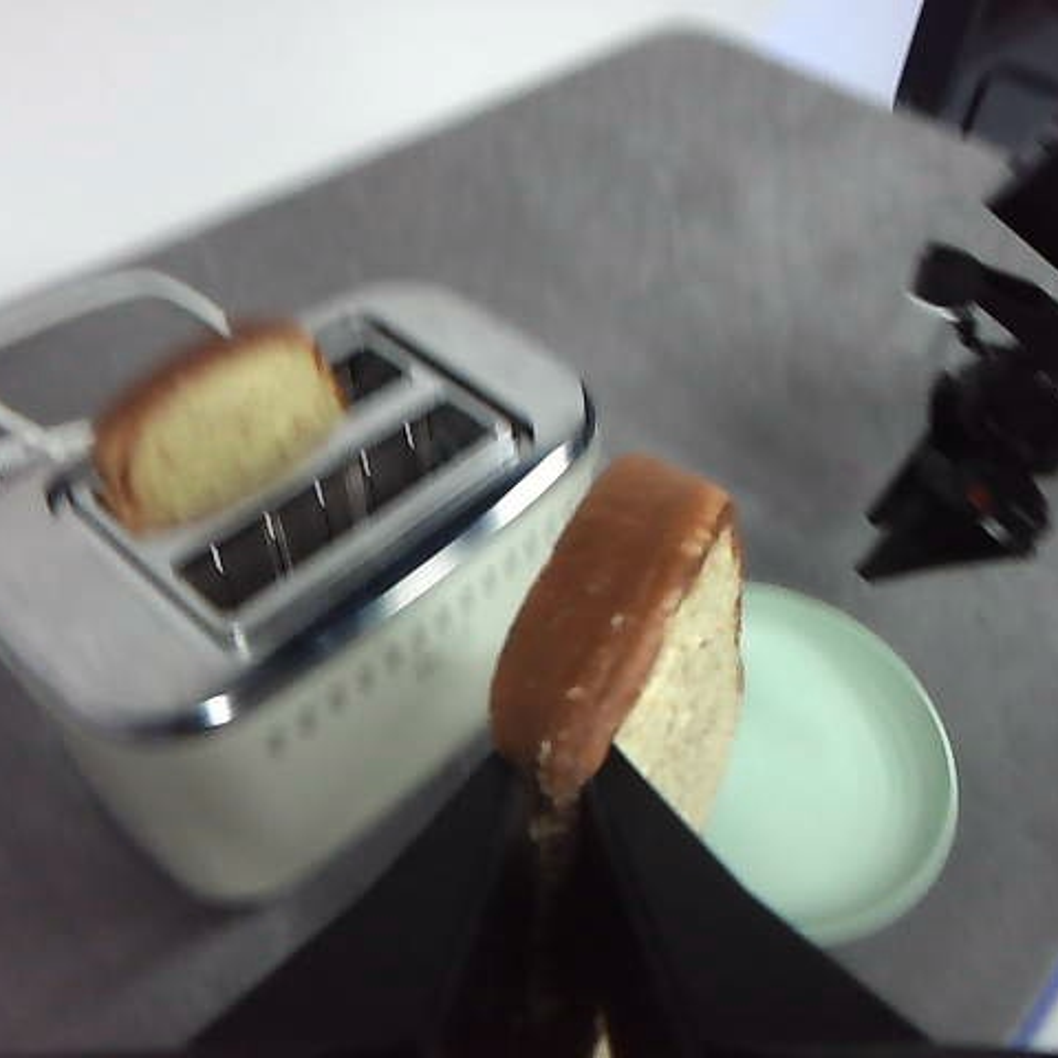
(1) Would the horizontal pixel coordinate of the centre be larger than that of the plate at pixel <832, 825>?
(A) no (B) yes
Solution: (A) no
(2) Suppose the photo fades out column by column, beginning on the left. Is the toaster gone before the middle of the picture?
(A) yes (B) no
Solution: (A) yes
(3) If this photo were cut into a left photo and a right photo, which one, right or left, would the toaster mostly fit into?
(A) left (B) right
Solution: (A) left
(4) Gust hitting the plate at pixel <832, 825> on its outward-facing side: would it move left or right in the photo?
(A) left (B) right
Solution: (A) left
